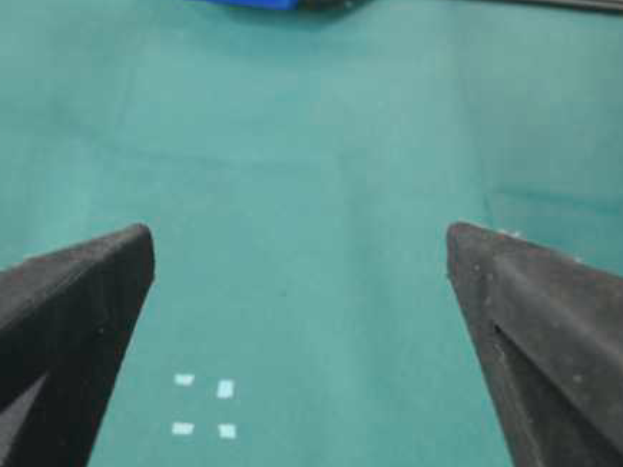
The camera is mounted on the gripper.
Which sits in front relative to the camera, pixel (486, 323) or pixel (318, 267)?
pixel (486, 323)
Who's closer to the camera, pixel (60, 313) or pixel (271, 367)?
pixel (60, 313)
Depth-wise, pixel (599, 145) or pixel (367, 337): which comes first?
pixel (367, 337)
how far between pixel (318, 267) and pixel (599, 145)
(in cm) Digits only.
23.5
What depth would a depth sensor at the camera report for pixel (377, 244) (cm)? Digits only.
52.9
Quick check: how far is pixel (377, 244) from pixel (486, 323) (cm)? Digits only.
39.1
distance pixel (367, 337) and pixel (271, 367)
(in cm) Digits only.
5.5
